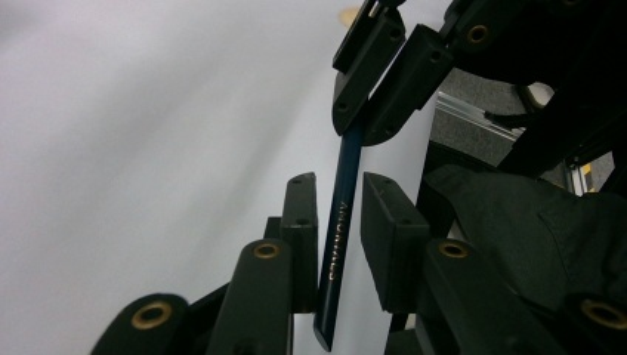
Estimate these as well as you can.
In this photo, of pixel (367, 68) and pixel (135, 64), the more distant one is pixel (135, 64).
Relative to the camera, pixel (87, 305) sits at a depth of 5 inches.
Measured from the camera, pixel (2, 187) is 6 inches away.
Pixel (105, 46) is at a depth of 8 inches.
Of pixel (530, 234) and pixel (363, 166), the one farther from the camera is pixel (530, 234).
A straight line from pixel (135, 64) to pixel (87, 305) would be 6 inches long.
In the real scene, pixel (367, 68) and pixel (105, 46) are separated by 8 inches, point to point.
